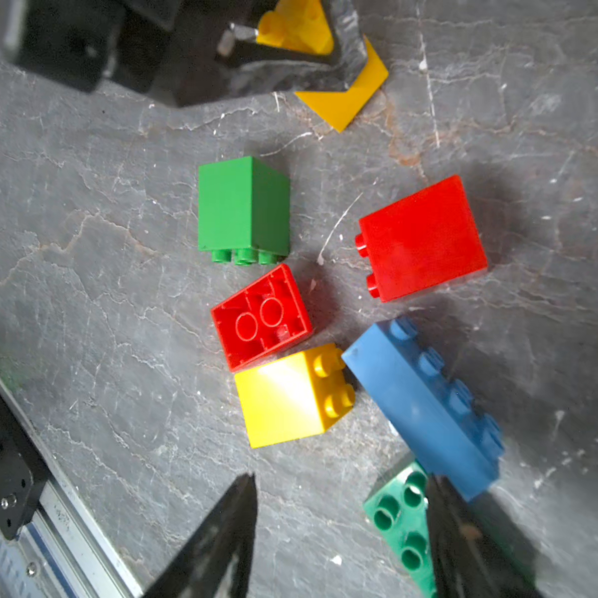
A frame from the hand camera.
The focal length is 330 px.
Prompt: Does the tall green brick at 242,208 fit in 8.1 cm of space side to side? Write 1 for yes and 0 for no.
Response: 1

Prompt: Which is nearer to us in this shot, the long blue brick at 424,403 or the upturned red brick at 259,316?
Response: The long blue brick

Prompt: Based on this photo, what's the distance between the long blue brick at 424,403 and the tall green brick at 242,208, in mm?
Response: 108 mm

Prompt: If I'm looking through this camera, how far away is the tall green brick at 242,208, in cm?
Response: 15.0 cm

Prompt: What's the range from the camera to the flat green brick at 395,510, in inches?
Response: 5.2 in

